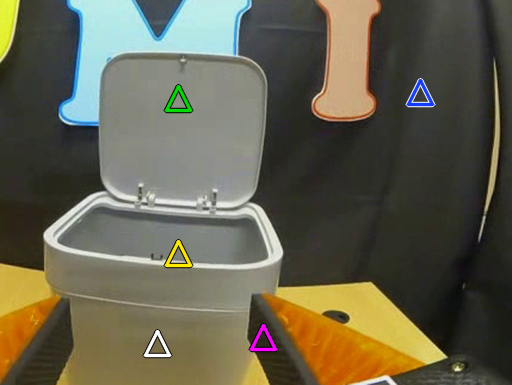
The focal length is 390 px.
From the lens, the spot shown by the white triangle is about 28 cm away.
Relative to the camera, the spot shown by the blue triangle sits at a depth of 75 cm.
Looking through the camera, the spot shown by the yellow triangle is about 48 cm away.
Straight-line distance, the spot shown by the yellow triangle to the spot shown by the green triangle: 22 cm.
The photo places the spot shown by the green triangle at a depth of 41 cm.
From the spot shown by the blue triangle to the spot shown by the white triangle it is 74 cm.
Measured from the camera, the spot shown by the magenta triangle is 14 cm away.
